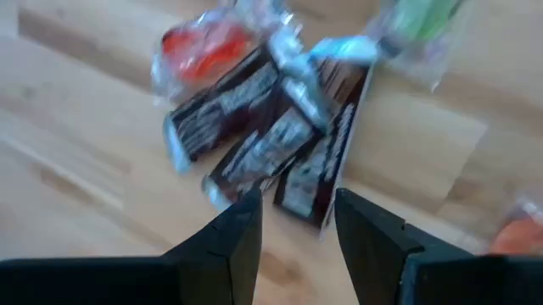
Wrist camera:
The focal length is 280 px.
Measure the width of the brown chocolate bar seen at (212, 118) from the image.
Answer:
2.7 cm
